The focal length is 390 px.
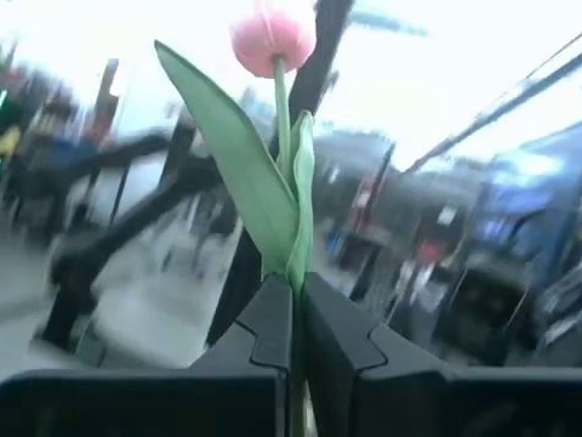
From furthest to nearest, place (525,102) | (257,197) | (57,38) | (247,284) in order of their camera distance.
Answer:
(525,102) > (57,38) > (247,284) > (257,197)

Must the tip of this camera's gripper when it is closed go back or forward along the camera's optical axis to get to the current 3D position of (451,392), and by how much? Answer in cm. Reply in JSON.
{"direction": "back", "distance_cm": 7.2}

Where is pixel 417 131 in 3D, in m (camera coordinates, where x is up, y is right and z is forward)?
(0.842, 1.218, 3.932)

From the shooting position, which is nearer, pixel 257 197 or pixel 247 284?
pixel 257 197

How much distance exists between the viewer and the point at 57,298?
1.782ft

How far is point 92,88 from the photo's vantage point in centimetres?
341.3

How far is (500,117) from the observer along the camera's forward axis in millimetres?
3820

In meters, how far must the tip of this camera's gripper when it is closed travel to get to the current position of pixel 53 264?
0.555

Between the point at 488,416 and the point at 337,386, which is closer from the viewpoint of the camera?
the point at 488,416

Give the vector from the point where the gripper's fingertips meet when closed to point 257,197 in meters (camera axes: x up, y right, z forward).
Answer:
(0.025, -0.010, 0.000)

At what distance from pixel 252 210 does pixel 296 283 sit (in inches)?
0.96

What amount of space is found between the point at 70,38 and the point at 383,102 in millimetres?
2969

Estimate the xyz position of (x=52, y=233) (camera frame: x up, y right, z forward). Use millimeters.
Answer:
(-131, -2061, 3203)

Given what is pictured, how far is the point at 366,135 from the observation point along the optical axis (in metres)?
3.972

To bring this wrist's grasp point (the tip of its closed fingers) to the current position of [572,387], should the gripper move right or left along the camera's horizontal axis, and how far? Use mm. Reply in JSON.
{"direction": "right", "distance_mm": 25}

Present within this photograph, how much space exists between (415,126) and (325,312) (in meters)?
4.131

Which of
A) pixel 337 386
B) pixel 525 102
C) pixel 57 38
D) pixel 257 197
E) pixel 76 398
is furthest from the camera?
pixel 525 102

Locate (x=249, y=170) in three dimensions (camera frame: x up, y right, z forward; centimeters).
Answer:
(1.3, -1.2, 11.0)

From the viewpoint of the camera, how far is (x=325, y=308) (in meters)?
0.082

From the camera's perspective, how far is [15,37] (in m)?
3.240

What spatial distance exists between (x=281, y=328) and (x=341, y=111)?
13.360ft

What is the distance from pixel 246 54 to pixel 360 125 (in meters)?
3.990

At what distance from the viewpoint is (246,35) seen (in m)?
0.124

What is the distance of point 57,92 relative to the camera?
3.359 m

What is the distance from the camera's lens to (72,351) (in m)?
0.550

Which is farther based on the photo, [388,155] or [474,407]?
[388,155]

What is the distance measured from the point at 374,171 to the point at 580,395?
13.123 ft
